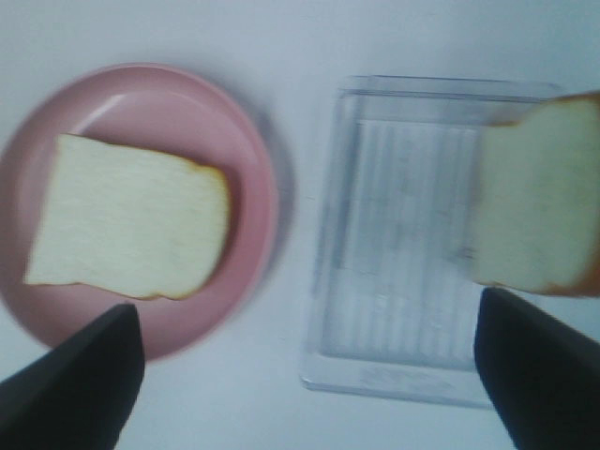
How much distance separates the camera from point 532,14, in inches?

roughly 13.0 inches

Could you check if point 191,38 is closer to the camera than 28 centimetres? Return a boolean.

false

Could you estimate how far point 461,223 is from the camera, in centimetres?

roughly 33.1 centimetres

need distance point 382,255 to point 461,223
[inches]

roughly 2.4 inches

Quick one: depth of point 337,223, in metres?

roughly 0.336 metres

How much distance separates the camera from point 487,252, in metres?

roughly 0.296 metres

